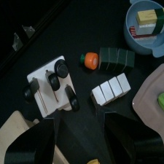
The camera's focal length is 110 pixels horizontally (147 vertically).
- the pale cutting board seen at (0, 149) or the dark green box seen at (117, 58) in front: The pale cutting board.
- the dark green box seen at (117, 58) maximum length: 3.5 in.
